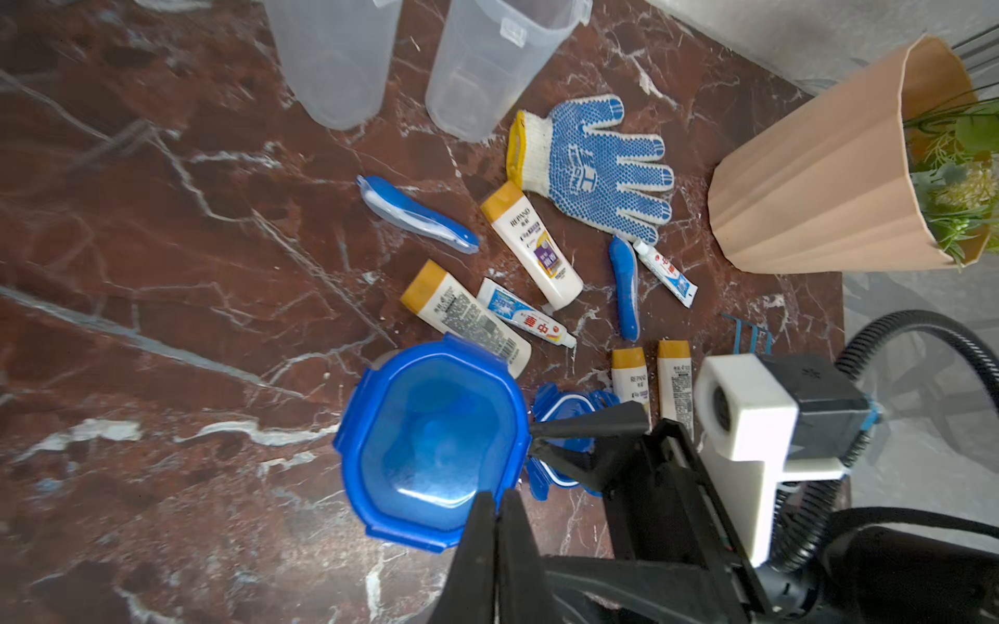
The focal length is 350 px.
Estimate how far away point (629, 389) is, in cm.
35.5
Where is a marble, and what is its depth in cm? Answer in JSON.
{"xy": [206, 276], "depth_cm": 24.5}
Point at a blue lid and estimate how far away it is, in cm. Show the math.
Pixel: (432, 440)
Edges: (346, 492), (522, 397)
Size in pixels = √((522 − 346)² + (492 − 397)²) = 200 px
Real size ≈ 8.5 cm
Depth = focal length × real size ÷ size in pixels = 350 × 8.5 ÷ 200 = 14.9 cm
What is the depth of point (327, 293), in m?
0.28
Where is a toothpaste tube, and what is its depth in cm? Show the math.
Pixel: (501, 302)
Edges: (480, 289), (572, 348)
Size in pixels = √((572 − 480)² + (348 − 289)²) = 109 px
Real size ≈ 10.6 cm
Depth = focal length × real size ÷ size in pixels = 350 × 10.6 ÷ 109 = 34.0 cm
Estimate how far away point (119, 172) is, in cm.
23.0
